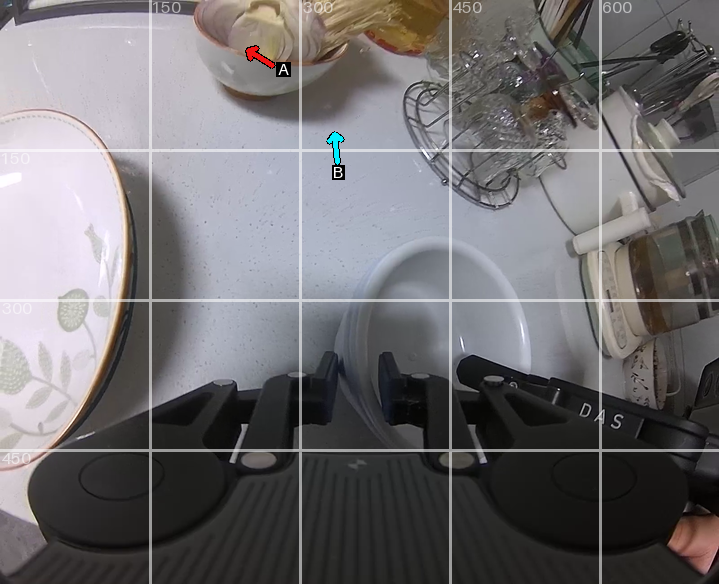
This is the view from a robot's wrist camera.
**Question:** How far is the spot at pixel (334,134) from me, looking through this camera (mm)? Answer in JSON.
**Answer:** {"result_mm": 256}

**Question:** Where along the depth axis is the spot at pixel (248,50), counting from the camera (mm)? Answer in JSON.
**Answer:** {"result_mm": 161}

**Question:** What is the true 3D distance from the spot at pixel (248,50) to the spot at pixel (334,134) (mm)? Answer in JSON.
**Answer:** {"result_mm": 108}

